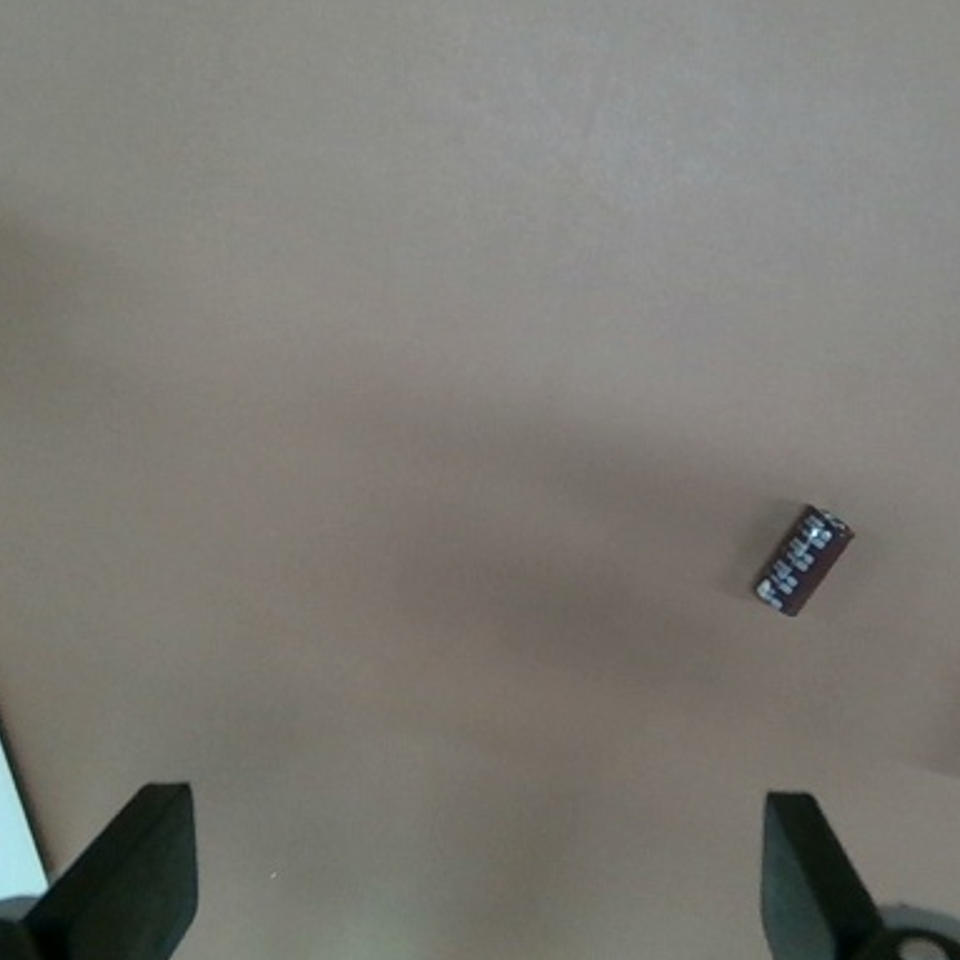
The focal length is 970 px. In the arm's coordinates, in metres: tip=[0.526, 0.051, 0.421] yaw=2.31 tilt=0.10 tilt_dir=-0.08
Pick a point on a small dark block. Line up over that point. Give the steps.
Small dark block: at (815, 540)
Spot straight below the gripper: (581, 430)
Gap right in the picture ≈ 0.135 m
Gap up in the picture ≈ -0.060 m
Picture right, in the arm's axes = (cos(yaw), sin(yaw)) = (cos(2.31), sin(2.31)) = (-0.674, 0.739)
Picture up, in the arm's axes = (-sin(yaw), cos(yaw)) = (-0.739, -0.674)
Move = gap right × picture right + gap up × picture up = 0.135 × (-0.674, 0.739) + (-0.060) × (-0.739, -0.674) = (-0.047, 0.140) m
Goal = tip + move = (0.526, 0.051) + (-0.047, 0.140) = (0.479, 0.191) m
Distance to move = √((-0.047)² + 0.140²) = 0.148 m
Lined up before moving (within 0.02 m)? 0.148 ≥ 0.02, so no
